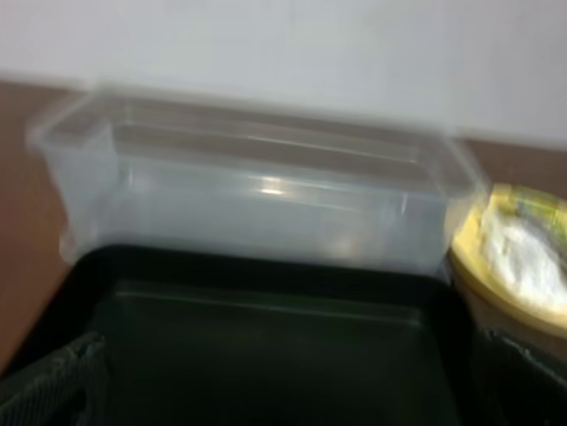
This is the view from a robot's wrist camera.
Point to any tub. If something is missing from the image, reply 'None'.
(261, 188)
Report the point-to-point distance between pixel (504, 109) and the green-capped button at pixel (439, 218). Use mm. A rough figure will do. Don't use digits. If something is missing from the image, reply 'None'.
None
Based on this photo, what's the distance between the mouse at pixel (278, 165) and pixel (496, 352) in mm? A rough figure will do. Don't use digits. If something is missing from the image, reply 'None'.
None
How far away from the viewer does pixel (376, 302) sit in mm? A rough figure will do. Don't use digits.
Two hundred ninety-six millimetres
